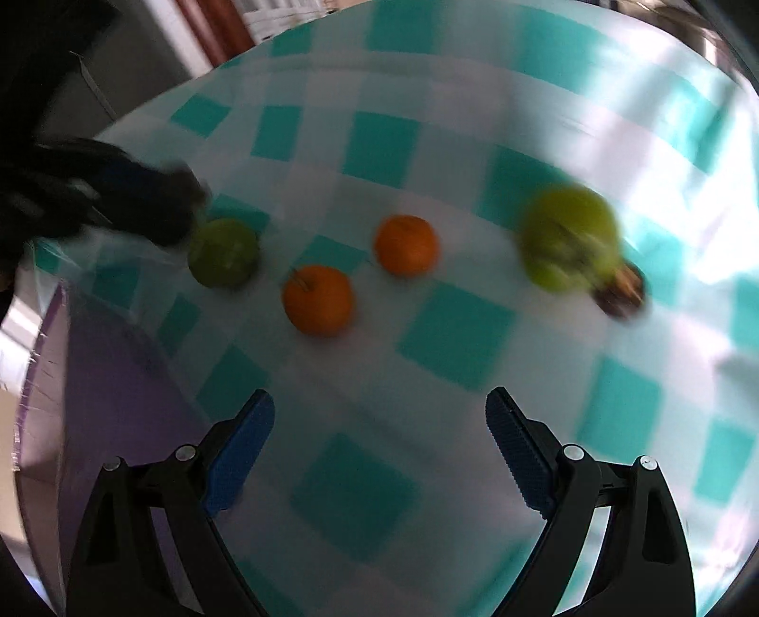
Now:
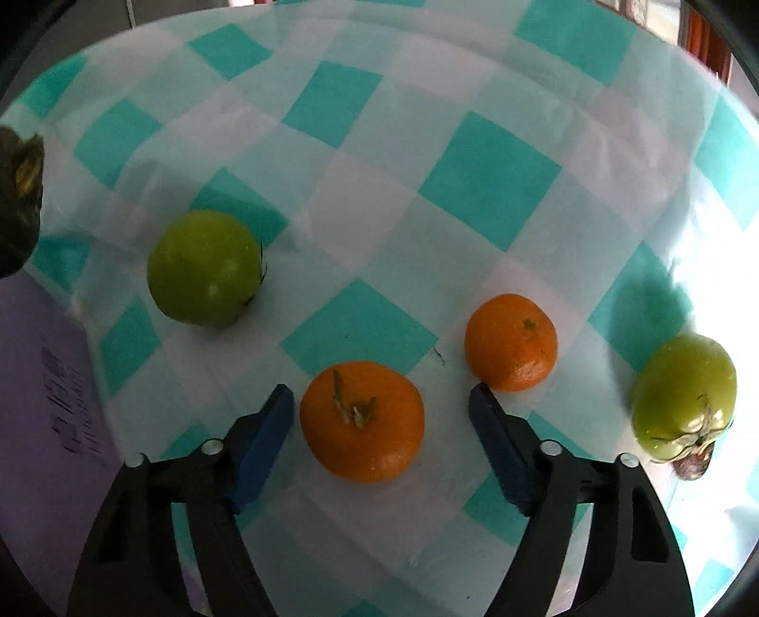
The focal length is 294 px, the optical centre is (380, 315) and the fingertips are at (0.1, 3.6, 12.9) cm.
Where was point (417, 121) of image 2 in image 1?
[330, 128]
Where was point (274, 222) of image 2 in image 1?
[262, 218]
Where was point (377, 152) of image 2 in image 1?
[312, 156]
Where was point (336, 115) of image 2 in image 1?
[282, 140]
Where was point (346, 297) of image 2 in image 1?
[312, 247]
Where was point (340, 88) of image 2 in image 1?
[280, 121]
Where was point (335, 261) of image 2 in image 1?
[302, 229]
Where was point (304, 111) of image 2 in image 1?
[262, 143]
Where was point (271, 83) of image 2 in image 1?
[236, 131]
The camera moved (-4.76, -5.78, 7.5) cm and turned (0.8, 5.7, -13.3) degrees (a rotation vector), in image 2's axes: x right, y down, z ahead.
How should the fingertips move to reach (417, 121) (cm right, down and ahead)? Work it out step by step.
Same point in image 1: (330, 128)
Lens distortion: too large to triangulate
Depth ≈ 13.6 cm
Right of the camera ≈ 2.1 cm
Down from the camera ≈ -10.8 cm
Offset = (right, down, depth) − fingertips = (2.1, -10.8, 13.6) − (0.1, 3.6, 12.9) = (2.0, -14.4, 0.7) cm
Is that point where the fingertips would close? no
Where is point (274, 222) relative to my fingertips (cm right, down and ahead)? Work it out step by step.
Same point in image 1: (262, 218)
Lens distortion: too large to triangulate
Depth ≈ 17.0 cm
Right of the camera ≈ -6.6 cm
Down from the camera ≈ -5.8 cm
Offset = (right, down, depth) − fingertips = (-6.6, -5.8, 17.0) − (0.1, 3.6, 12.9) = (-6.7, -9.4, 4.1) cm
Is that point where the fingertips would close? no
